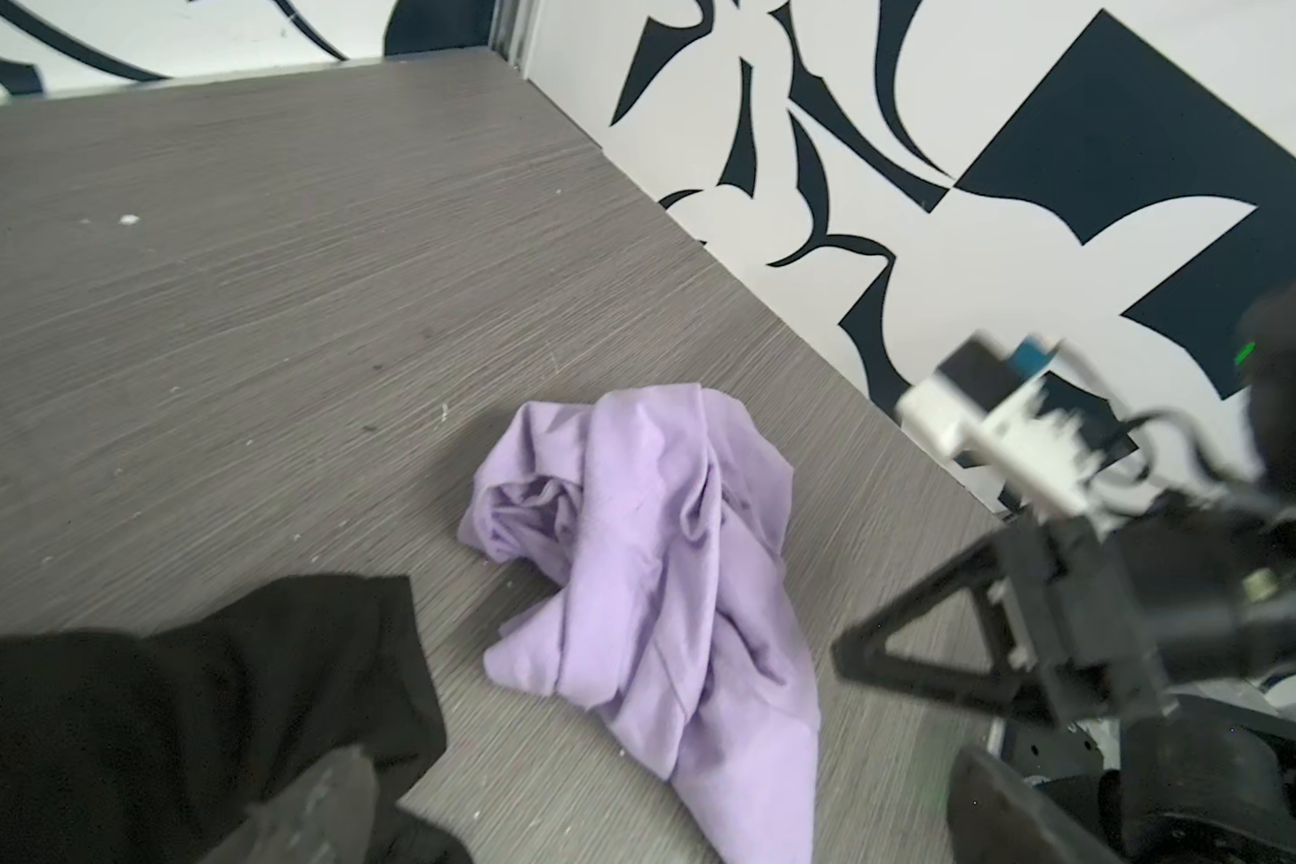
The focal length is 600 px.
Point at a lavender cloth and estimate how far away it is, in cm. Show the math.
Pixel: (654, 564)
Edge pixels: (489, 677), (806, 641)
Size in the image = sqrt((806 - 489)^2 + (677 - 641)^2) = 319 px
Physical size ≈ 15.5 cm
Distance = focal length * physical size / size in the image = 600 * 15.5 / 319 = 29.2 cm
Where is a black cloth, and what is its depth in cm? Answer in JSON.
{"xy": [52, 748], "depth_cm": 20.1}
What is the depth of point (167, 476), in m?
0.295
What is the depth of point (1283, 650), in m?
0.191
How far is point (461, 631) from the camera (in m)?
0.311
